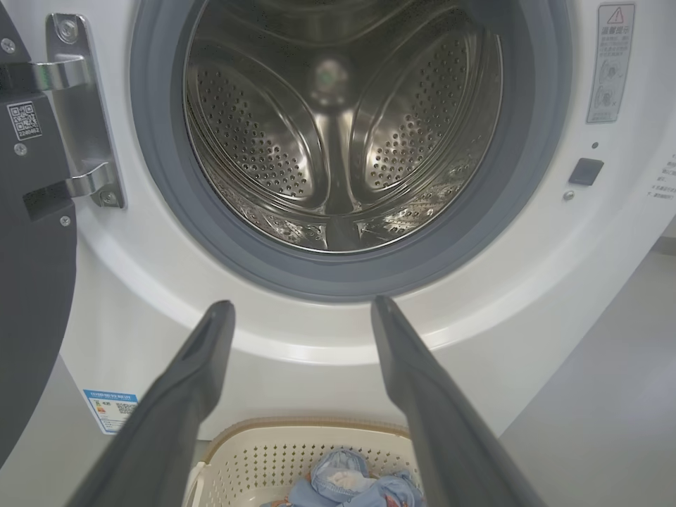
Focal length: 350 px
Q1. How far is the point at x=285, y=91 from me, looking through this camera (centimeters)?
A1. 52.2 centimeters

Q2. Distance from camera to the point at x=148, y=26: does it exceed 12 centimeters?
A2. yep

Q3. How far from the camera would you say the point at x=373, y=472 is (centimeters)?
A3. 44.5 centimeters

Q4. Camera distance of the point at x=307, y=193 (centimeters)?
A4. 61.9 centimeters

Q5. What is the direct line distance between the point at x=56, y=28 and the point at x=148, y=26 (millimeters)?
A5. 57 millimeters

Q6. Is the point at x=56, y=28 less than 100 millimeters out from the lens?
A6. nope

